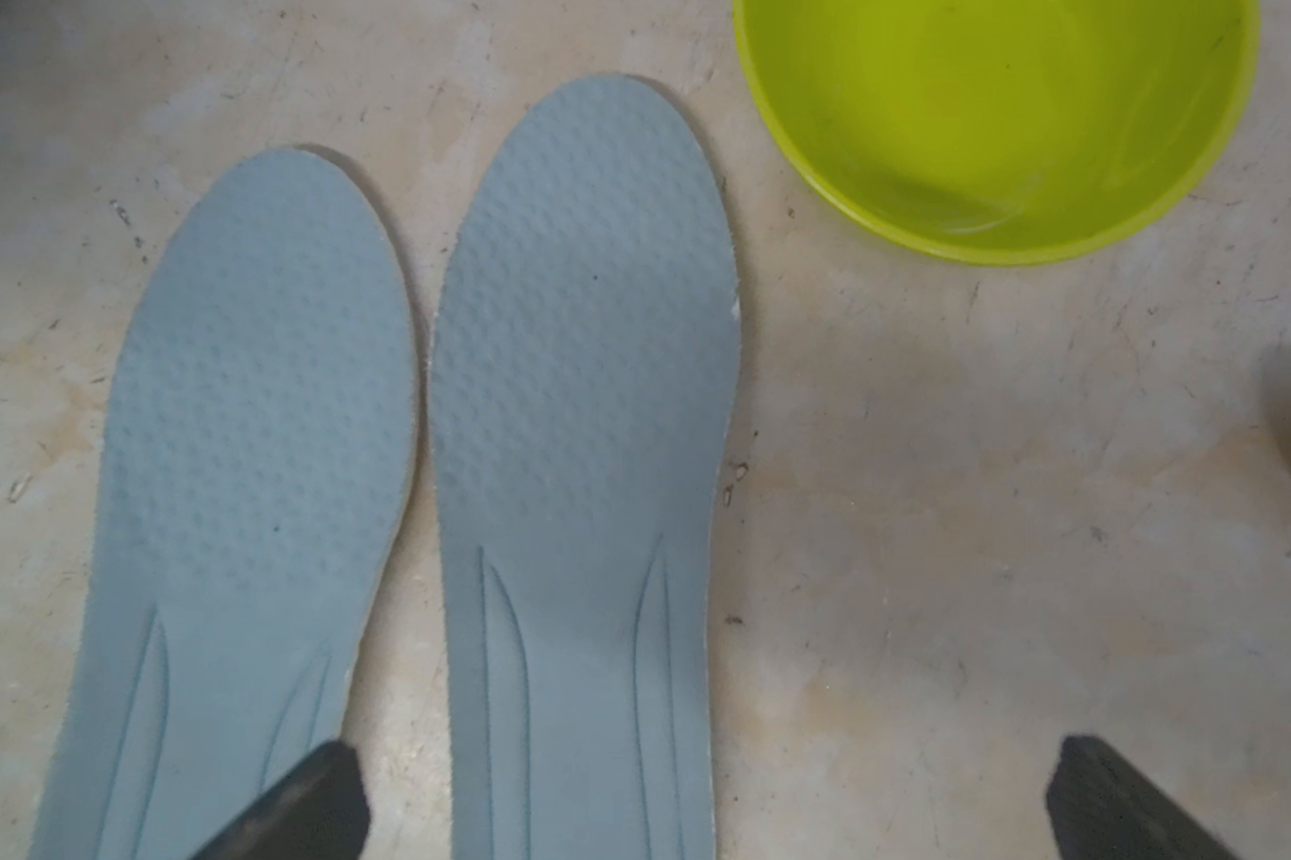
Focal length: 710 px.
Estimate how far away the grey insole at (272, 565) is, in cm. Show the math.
Actual size: about 7.5 cm
Edge pixels: (95, 534), (376, 583)
Apparent size = sqrt((376 - 95)^2 + (583 - 534)^2) = 285 px
Distance from the camera = focal length * actual size / apparent size = 710 * 7.5 / 285 = 18.7 cm
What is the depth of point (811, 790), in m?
0.177
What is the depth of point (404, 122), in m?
0.203
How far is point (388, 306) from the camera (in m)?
0.192
